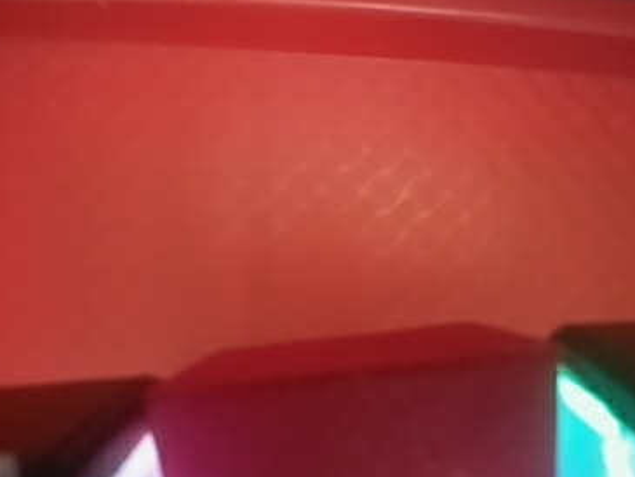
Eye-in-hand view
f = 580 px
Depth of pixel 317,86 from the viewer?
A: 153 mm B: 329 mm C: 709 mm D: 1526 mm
A: 153 mm
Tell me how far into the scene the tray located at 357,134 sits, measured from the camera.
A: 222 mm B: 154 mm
B: 154 mm
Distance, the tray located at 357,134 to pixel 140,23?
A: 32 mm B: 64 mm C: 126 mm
B: 64 mm
